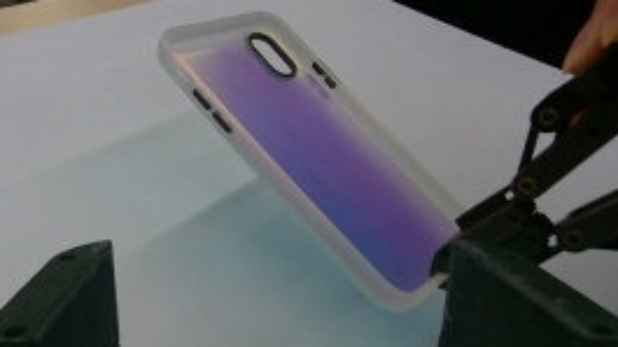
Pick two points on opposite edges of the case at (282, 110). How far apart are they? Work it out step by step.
Physical span ≈ 14.4 cm
Endpoints: (200, 24), (430, 266)
Apparent span = √((430 - 200)² + (266 - 24)²) = 334 px
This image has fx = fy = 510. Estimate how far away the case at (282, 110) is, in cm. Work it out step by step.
Distance from the camera = focal length · physical span / apparent span = 510 · 14.4 / 334 = 22.0 cm
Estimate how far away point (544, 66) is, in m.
0.473
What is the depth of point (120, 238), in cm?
24.9
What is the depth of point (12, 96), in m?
0.326
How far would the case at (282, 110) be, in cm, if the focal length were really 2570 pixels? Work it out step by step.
Distance from the camera = focal length · physical span / apparent span = 2570 · 14.4 / 334 = 110.8 cm
